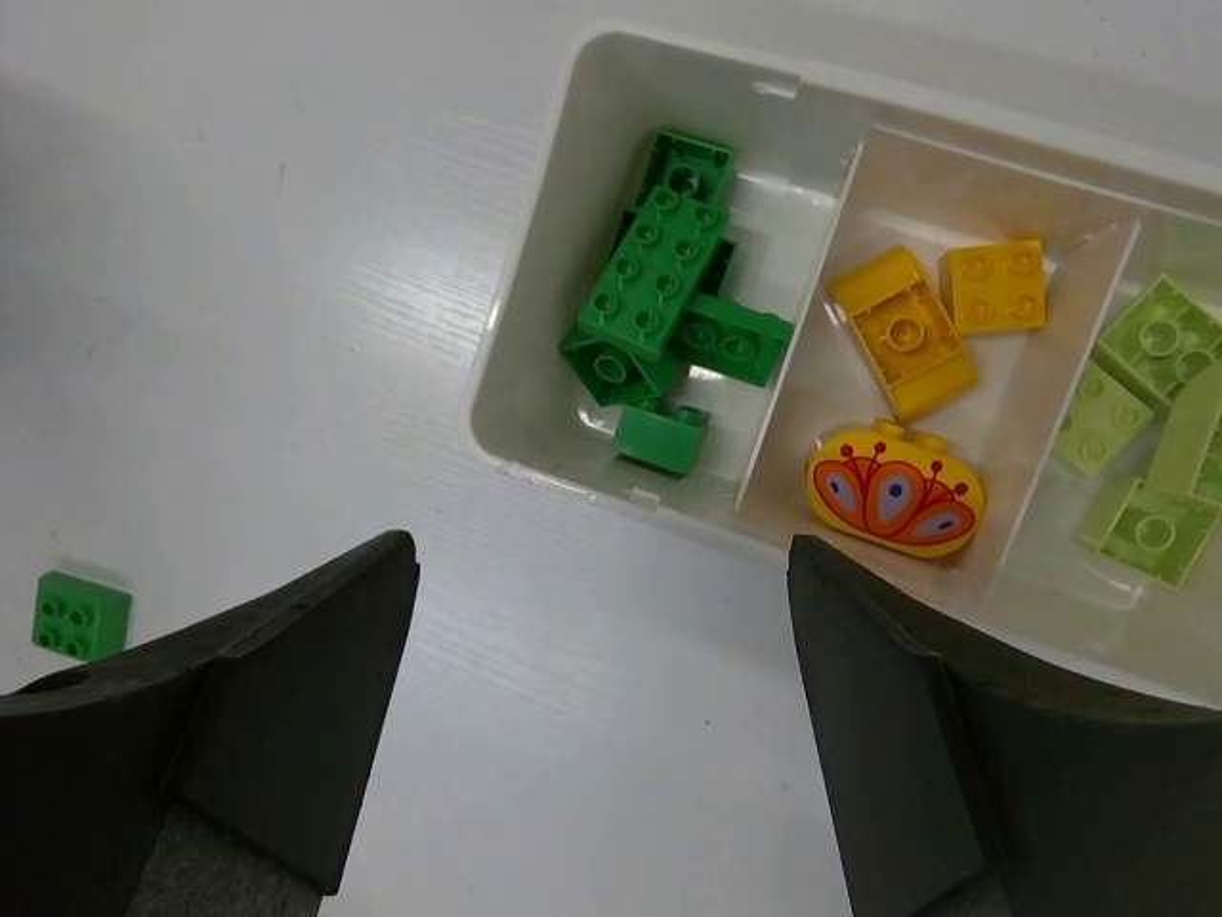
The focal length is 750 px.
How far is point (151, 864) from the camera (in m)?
0.071
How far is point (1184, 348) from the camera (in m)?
0.259
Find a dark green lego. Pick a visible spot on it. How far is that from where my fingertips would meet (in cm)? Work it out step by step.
Where the fingertips would meet: pixel (598, 549), depth ≈ 14.9 cm
Dark green lego: pixel (79, 612), depth ≈ 36.7 cm
Forward = object depth − fingertip depth = 36.7 − 14.9 = 21.8 cm
Right of the fingertips ≈ -26.6 cm
Down from the fingertips ≈ 6.0 cm
Total distance = √(forward² + right² + down²) = √(21.8² + (-26.6)² + 6.0²) = 34.9 cm
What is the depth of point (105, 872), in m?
0.066
